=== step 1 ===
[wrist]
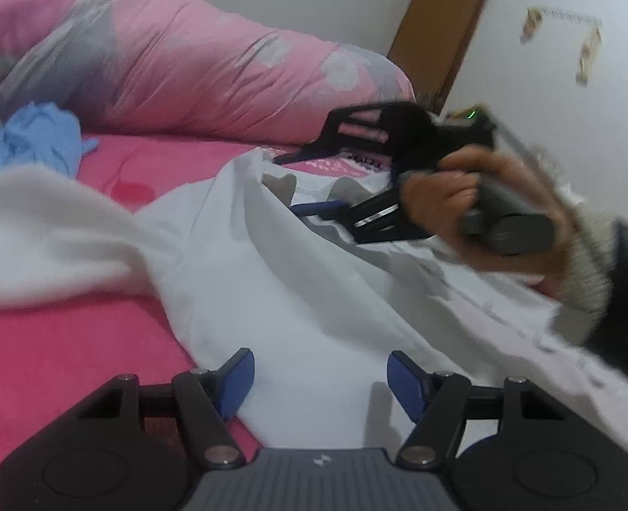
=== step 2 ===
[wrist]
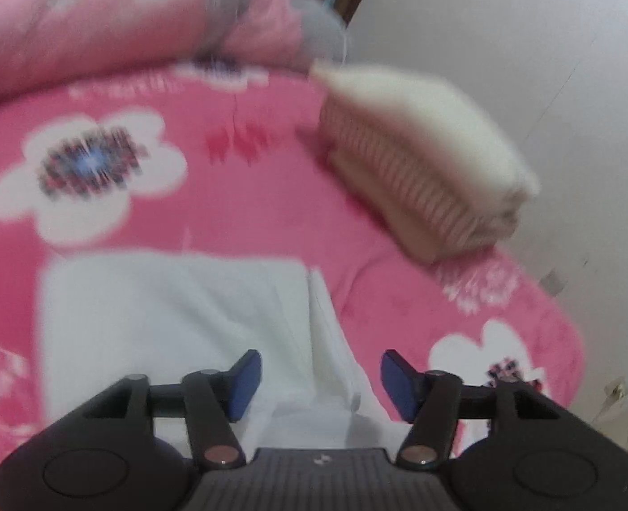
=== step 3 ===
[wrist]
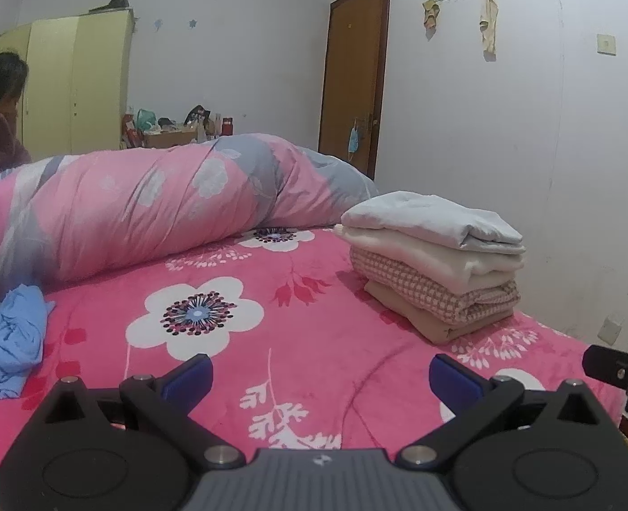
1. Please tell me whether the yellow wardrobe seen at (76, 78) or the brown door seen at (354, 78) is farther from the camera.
The brown door
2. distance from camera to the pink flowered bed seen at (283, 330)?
Roughly 529 mm
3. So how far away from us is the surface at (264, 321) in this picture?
Roughly 552 mm
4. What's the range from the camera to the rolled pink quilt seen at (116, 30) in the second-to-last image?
Roughly 376 mm
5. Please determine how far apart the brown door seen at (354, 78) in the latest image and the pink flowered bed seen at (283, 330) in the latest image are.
Roughly 2132 mm
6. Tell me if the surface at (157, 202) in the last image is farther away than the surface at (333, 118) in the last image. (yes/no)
No
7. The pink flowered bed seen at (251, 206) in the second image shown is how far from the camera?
Roughly 353 mm
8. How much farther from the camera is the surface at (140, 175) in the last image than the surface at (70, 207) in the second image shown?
430 mm
